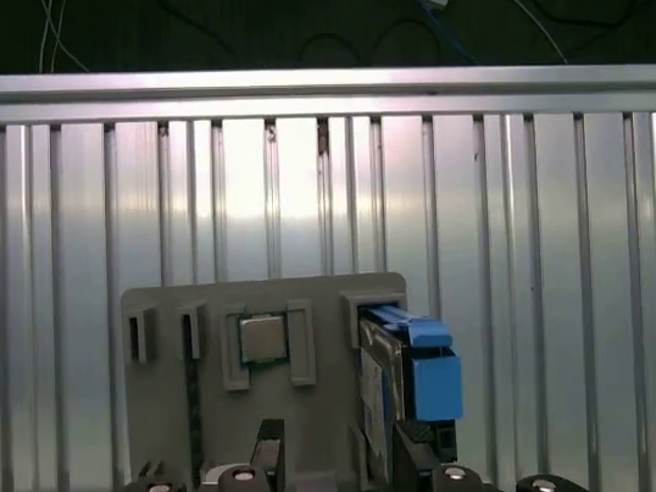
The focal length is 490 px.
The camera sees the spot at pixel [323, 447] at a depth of 34.8 cm.
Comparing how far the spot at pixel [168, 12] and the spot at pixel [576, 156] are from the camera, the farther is the spot at pixel [168, 12].
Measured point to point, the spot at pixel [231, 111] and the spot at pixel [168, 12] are 101.8 cm apart.
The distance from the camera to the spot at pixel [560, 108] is 38.0 cm.
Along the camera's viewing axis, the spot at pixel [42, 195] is 34.8 cm out.
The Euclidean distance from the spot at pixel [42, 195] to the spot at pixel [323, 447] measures 27.7 cm.
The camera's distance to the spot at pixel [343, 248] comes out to 36.3 cm.
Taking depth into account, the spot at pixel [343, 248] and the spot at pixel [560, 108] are 20.1 cm apart.
